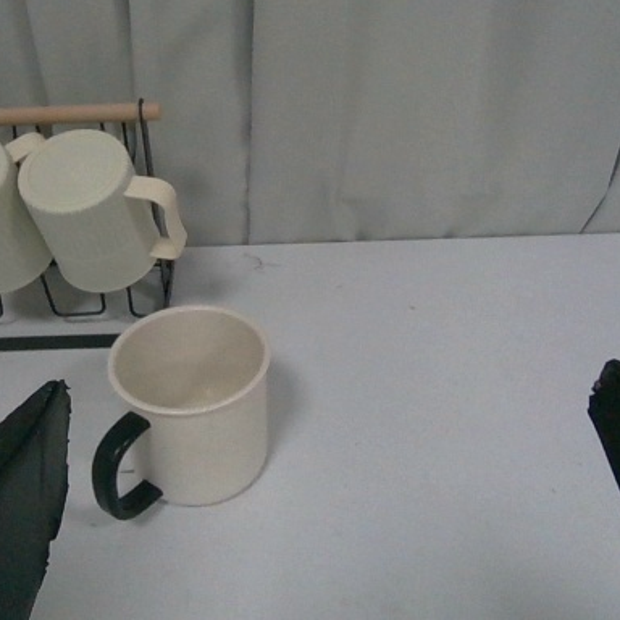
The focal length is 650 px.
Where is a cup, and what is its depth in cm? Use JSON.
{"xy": [189, 365], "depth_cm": 43.6}
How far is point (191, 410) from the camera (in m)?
0.34
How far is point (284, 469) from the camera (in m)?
0.41
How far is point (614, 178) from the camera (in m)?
0.59
